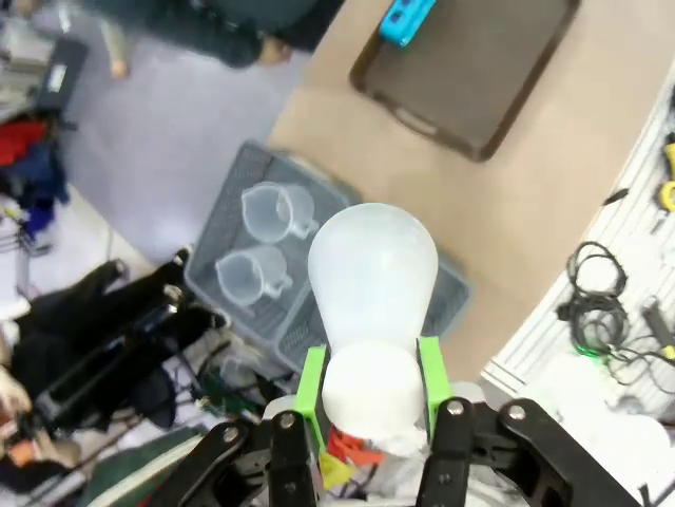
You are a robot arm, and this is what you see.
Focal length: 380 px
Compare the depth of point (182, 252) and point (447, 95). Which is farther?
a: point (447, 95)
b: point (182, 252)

b

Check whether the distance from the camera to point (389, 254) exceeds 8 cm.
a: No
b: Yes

b

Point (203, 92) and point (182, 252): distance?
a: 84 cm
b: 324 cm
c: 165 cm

a

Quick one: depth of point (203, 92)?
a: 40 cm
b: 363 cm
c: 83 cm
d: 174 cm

d

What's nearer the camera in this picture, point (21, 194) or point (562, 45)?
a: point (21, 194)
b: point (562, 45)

b

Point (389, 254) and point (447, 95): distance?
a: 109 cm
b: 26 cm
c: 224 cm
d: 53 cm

d

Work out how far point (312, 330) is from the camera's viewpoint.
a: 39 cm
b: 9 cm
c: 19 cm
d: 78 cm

d

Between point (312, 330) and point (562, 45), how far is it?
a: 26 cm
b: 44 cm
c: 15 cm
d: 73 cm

d

